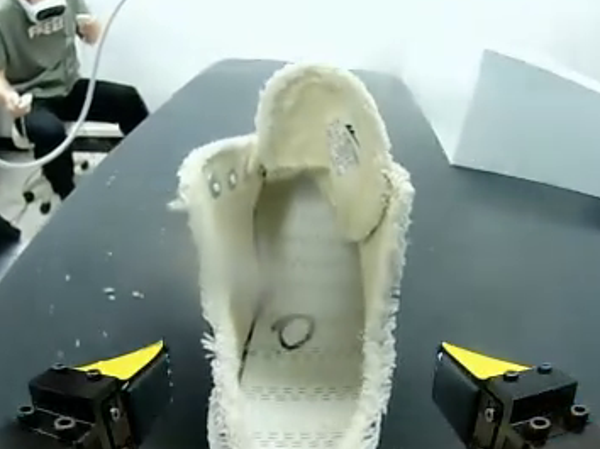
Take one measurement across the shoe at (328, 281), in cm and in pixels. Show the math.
Actual size ≈ 7.9 cm
Edges: (201, 299), (401, 272)
Size in the image = √((401 − 201)² + (299 − 272)²) = 202 px
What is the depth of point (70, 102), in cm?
109.5
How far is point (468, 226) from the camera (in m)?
0.300
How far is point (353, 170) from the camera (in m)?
0.171
